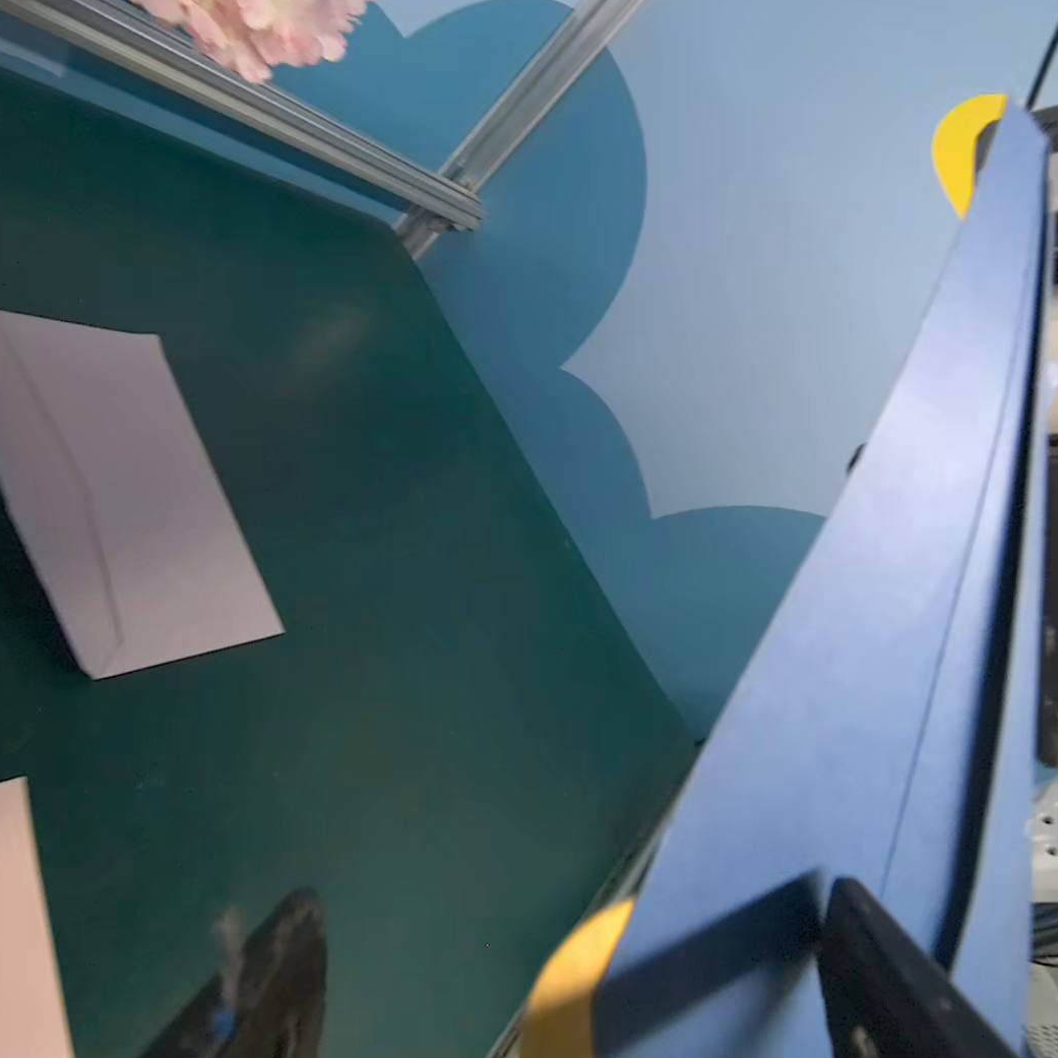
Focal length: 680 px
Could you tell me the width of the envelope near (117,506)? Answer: approximately 0.116 metres
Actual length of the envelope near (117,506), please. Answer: approximately 0.207 metres
